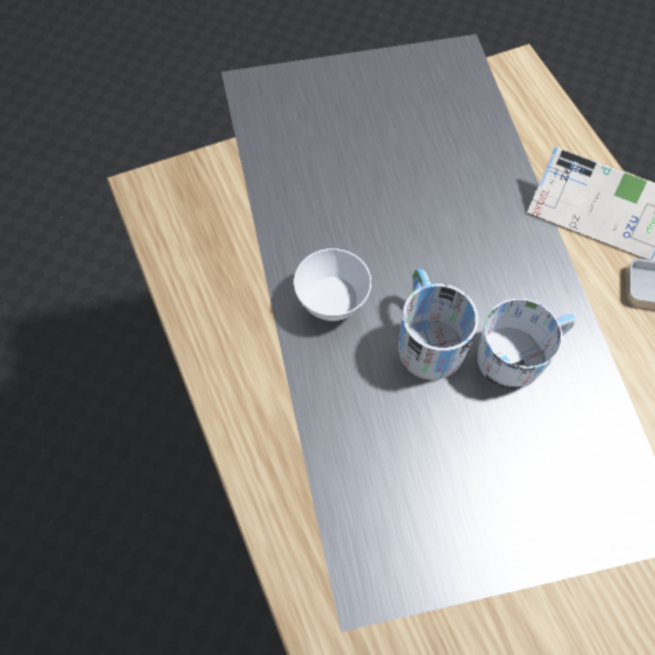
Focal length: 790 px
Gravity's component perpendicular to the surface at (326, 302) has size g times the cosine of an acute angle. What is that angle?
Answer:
0°.
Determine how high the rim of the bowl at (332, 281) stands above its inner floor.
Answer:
4 centimeters.
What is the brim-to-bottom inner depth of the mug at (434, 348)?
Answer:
7 centimeters.
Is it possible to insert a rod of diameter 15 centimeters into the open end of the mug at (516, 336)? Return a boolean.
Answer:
False
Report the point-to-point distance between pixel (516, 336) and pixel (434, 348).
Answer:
13 centimeters.
